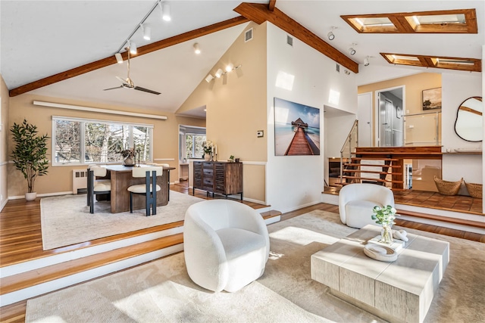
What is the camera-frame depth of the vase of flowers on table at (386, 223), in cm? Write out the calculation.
Opposite edges: (387, 204), (383, 242)
True size across the line of sight ≈ 37.7 cm
Size in the image = √((387 − 383)² + (242 − 204)²) = 38 px
Focal length ≈ 230 px
Depth = focal length × true size / size in the image = 230 × 37.7 / 38 = 228.2 cm
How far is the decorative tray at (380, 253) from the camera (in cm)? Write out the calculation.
Opposite edges: (363, 249), (397, 256)
True size across the line of sight ≈ 31.8 cm
Size in the image = √((397 − 363)² + (256 − 249)²) = 35 px
Depth = focal length × true size / size in the image = 230 × 31.8 / 35 = 209.0 cm
